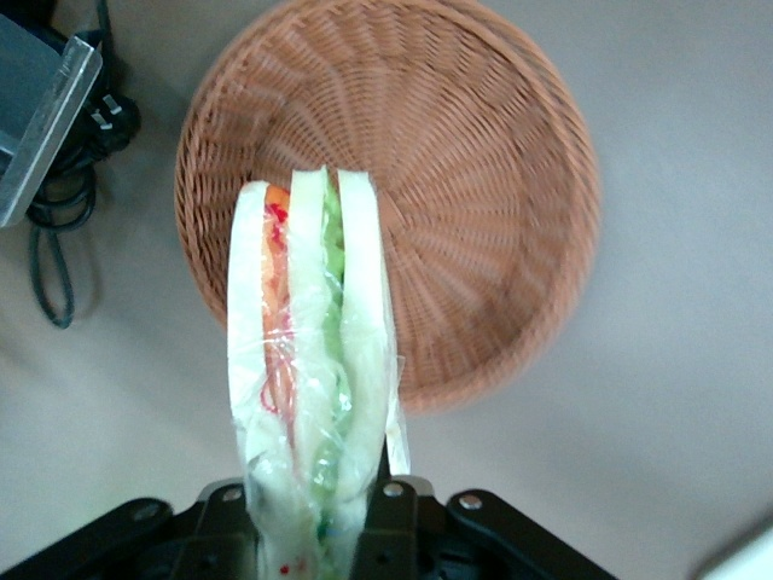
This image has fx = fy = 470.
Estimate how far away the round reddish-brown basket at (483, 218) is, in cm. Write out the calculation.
Actual size ≈ 28.6 cm
Edges: (197, 91), (586, 273)
Size in pixels = √((586 - 197)² + (273 - 91)²) = 429 px
Depth = focal length × actual size / size in pixels = 470 × 28.6 / 429 = 31.3 cm
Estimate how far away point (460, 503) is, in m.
0.11
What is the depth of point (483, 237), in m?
0.35
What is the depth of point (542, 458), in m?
0.41
